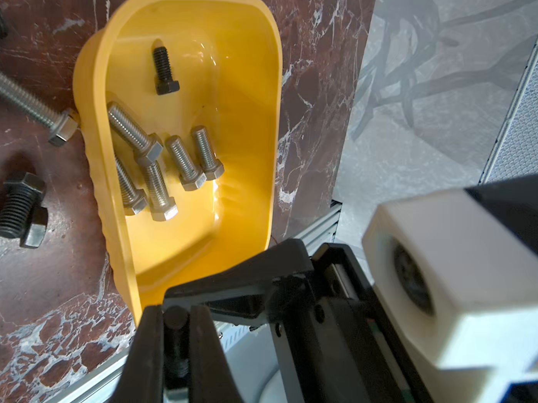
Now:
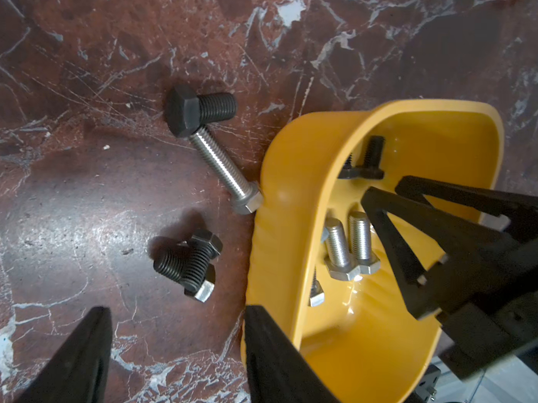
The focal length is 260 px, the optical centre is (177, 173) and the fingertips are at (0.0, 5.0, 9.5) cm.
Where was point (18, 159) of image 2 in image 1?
out of view
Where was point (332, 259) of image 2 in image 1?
[182, 173]
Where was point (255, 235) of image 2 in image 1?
[90, 169]
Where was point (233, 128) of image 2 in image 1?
[24, 51]
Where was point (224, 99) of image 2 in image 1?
out of view
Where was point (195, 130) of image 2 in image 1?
out of view
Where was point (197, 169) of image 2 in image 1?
out of view
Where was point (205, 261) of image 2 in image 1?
[25, 204]
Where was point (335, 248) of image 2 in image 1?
[181, 162]
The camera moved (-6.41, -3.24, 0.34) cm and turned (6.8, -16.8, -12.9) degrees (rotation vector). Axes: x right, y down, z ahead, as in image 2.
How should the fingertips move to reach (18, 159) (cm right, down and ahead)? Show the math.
Match in image 1: out of view, so can't triangulate
Depth by eye ≈ 13.5 cm
Right of the camera = (x - centre x) · depth / focal length = (18 - 177) · 13.5 / 260 = -8.3 cm
Down from the camera = (y - centre y) · depth / focal length = (159 - 173) · 13.5 / 260 = -0.7 cm
From the fingertips = (right, down, depth) - fingertips = (-8.3, -0.7, 13.5) - (0.0, 5.0, 9.5) = (-8.3, -5.7, 4.0) cm
Between the fingers? no
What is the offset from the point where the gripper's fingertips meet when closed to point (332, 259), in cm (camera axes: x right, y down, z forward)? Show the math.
Match in image 1: (182, 173)
Lens distortion: small
With the camera's turn undone = (182, 173) rotated by (-6.8, 16.8, 12.9) degrees = (257, 215)
Disparity in x = 257 - 332 = -75 px
Pixels from centre = 257 - 177 = 80 px
Depth = (focal length · move right - pixels from centre · move ahead) / disparity = (260 · (-6.41) - 80 · 0.34) / (-75) = (-1666.6 - 27.2) / (-75) = -1693.8 / (-75) = 22.6 cm
Right of the camera ≈ 13.5 cm
Down from the camera ≈ 7.0 cm
From the fingertips = (right, down, depth) - fingertips = (13.5, 7.0, 22.6) - (0.0, 5.0, 9.5) = (13.5, 2.0, 13.1) cm
Between the fingers? no
